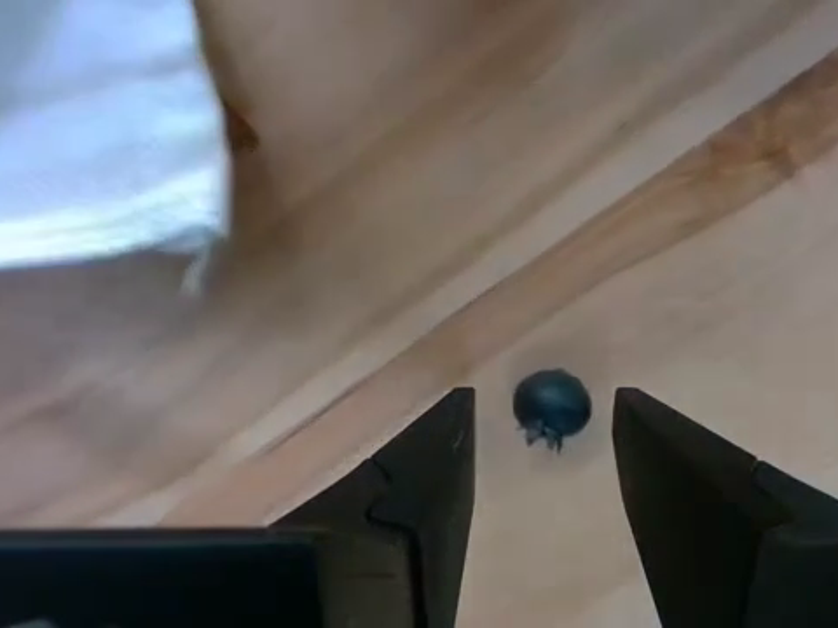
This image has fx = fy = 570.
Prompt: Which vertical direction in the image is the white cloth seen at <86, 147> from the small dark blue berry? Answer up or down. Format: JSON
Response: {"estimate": "up"}

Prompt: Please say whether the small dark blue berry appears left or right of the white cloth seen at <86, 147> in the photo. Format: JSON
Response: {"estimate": "right"}

